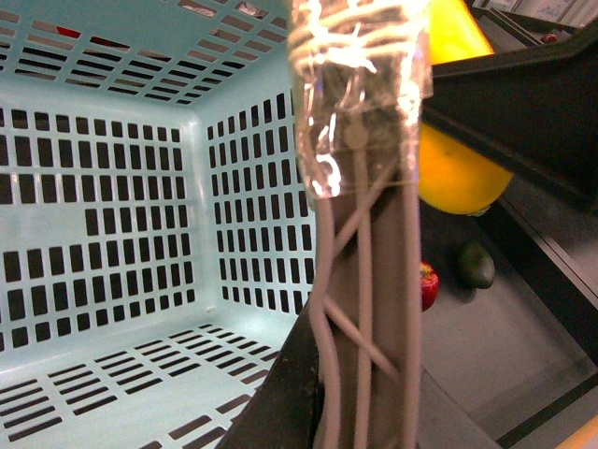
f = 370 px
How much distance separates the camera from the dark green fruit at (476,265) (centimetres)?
69.1 cm

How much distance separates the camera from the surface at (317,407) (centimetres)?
6.3 cm

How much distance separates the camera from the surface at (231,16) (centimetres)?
19.6 cm

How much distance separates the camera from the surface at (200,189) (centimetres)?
32.6 cm

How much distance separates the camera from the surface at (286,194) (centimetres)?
26.7 cm

